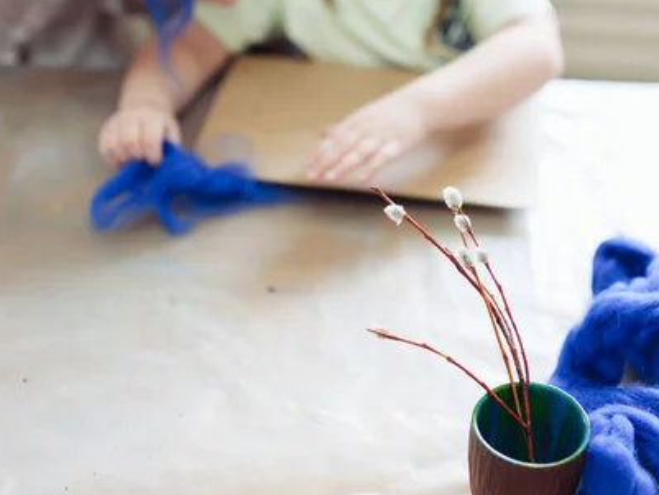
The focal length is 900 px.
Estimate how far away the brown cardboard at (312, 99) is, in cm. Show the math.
Edges: (207, 111), (535, 148)
Actual size: about 31.7 cm
Size in pixels = sqrt((535 - 207)^2 + (148 - 111)^2) = 330 px
Distance from the camera = focal length * actual size / size in pixels = 900 * 31.7 / 330 = 86.5 cm
